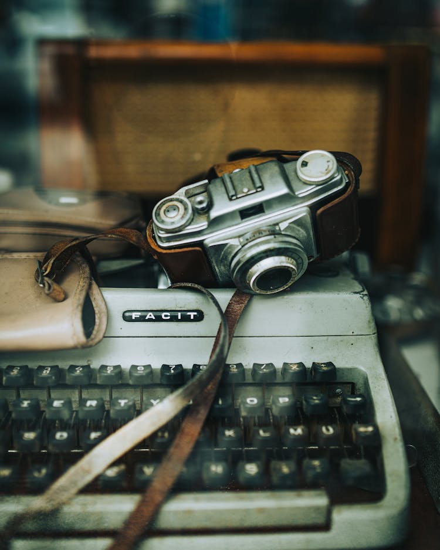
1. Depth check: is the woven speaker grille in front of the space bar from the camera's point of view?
no
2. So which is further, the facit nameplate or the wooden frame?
wooden frame
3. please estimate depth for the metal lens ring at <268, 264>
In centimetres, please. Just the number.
47.0
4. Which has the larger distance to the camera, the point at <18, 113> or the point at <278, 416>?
point at <18, 113>
